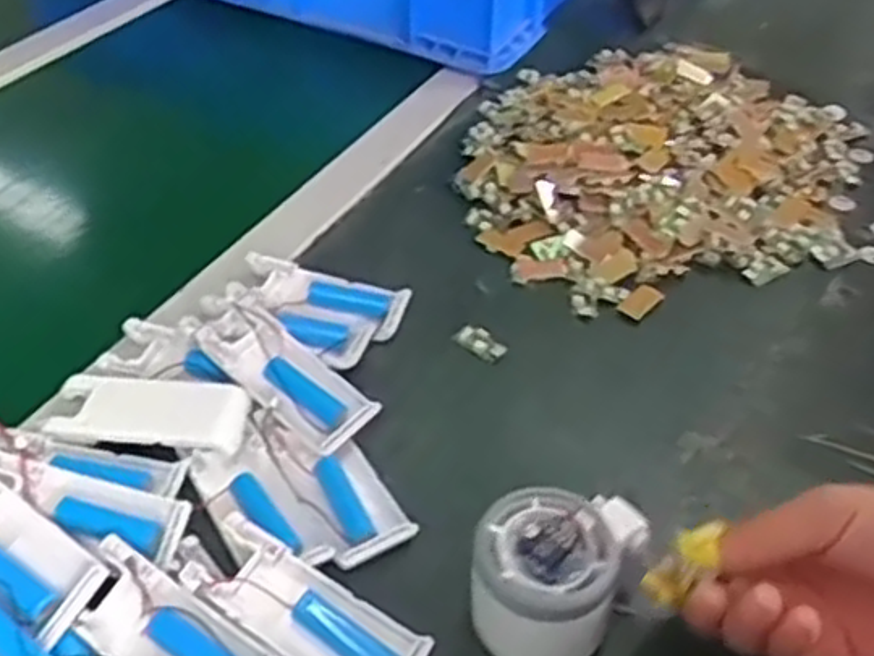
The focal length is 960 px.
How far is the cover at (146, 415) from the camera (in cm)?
50.3
